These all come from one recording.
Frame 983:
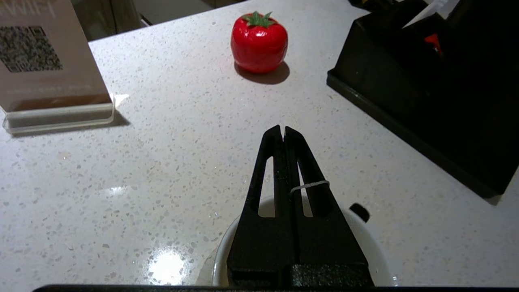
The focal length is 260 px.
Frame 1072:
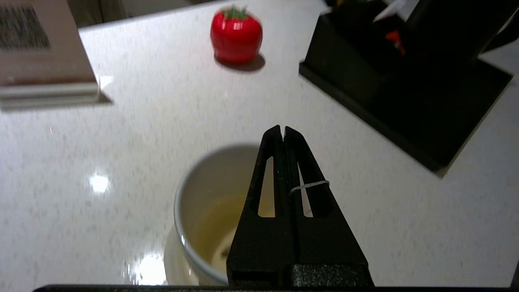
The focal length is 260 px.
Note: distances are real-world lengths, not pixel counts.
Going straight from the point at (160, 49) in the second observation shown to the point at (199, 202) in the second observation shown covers 12.1 in.
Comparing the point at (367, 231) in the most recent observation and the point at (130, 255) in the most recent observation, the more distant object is the point at (367, 231) in the most recent observation.
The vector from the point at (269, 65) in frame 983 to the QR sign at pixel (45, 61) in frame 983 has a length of 9.3 in.
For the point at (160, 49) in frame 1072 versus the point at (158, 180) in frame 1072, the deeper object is the point at (160, 49) in frame 1072.
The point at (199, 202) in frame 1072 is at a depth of 7.0 in.
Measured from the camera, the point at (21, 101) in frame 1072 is 11.5 in away.
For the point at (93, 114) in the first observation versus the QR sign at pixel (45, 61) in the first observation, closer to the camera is the QR sign at pixel (45, 61) in the first observation.
